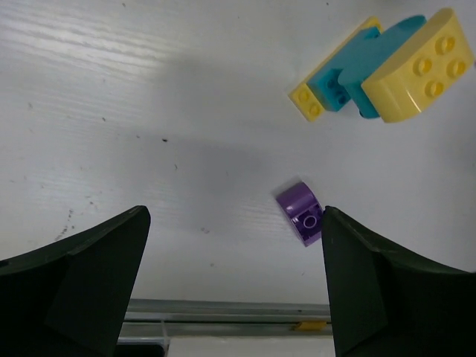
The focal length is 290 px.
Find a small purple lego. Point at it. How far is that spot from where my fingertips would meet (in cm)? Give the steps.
Where the fingertips would meet: pixel (226, 213), depth ≈ 14.9 cm
Small purple lego: pixel (298, 202), depth ≈ 27.2 cm
Forward = object depth - fingertip depth = 27.2 - 14.9 = 12.3 cm
Right of the fingertips ≈ 6.2 cm
Down from the fingertips ≈ 0.3 cm
Total distance = √(forward² + right² + down²) = √(12.3² + 6.2² + 0.3²) = 13.8 cm
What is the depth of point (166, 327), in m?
0.314
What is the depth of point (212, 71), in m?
0.235
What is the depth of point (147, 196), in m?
0.258
